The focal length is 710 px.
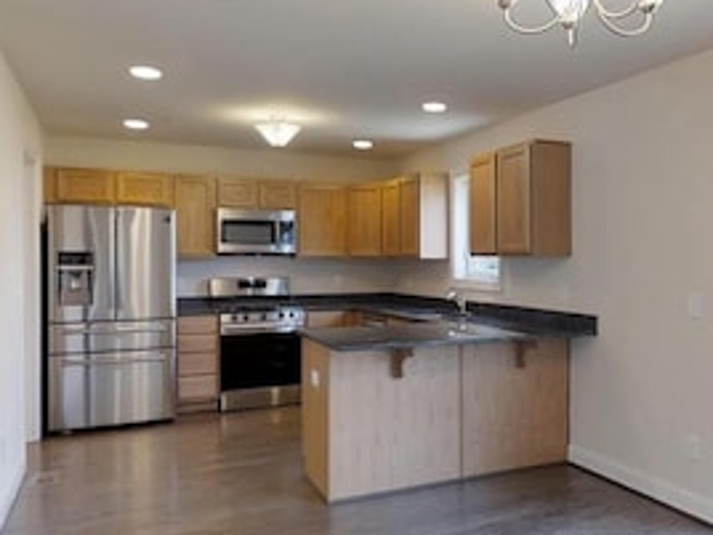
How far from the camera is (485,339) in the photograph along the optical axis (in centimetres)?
427

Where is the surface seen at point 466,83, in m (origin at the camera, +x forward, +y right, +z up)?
(4.32, 0.71, 1.13)

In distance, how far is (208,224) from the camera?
22.6 ft

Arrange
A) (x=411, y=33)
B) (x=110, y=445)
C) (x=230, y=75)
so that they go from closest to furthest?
(x=411, y=33), (x=230, y=75), (x=110, y=445)

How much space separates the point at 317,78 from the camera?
171 inches

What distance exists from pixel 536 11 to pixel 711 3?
0.76 m

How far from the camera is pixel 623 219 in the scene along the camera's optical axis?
4060 millimetres

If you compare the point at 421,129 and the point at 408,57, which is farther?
the point at 421,129

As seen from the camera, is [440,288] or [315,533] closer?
[315,533]

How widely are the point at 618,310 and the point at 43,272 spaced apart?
434 centimetres

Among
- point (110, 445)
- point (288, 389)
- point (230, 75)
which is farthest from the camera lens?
point (288, 389)

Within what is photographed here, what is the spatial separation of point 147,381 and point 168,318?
535 millimetres

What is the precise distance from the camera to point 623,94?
13.3 ft

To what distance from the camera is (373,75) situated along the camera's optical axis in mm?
4236

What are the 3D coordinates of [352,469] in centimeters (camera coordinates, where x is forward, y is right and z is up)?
(411, 1, -115)

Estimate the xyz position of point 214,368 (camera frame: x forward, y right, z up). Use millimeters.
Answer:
(6606, -1183, -890)

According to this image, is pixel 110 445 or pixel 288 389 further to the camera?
pixel 288 389

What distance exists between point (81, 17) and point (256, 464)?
113 inches

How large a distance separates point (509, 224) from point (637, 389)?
4.60ft

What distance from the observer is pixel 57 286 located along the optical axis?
5886 millimetres

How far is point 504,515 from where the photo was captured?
3.73m

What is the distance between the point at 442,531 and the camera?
11.7 ft

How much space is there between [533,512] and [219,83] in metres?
3.13
